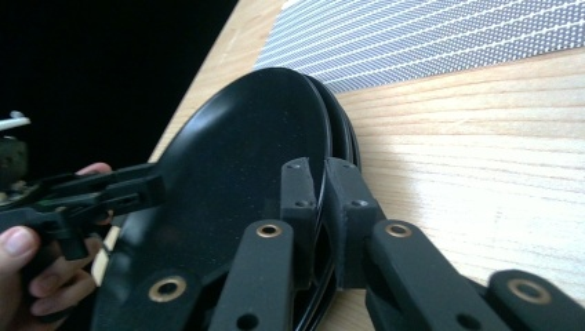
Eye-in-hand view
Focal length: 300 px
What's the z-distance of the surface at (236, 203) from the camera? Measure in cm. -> 20.5 cm
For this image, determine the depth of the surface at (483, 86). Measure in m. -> 0.144 m
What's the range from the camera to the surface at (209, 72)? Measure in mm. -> 457 mm
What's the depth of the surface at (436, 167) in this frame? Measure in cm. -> 14.1 cm
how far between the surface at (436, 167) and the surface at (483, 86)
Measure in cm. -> 4.6 cm
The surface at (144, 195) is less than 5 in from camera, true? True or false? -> false
